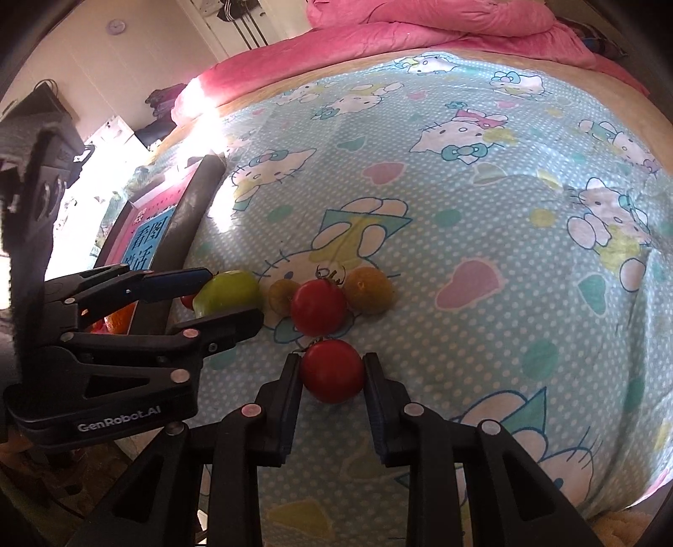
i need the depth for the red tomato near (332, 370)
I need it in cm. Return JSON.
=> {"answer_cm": 10.2}
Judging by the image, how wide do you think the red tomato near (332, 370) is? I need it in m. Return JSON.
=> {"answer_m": 0.027}
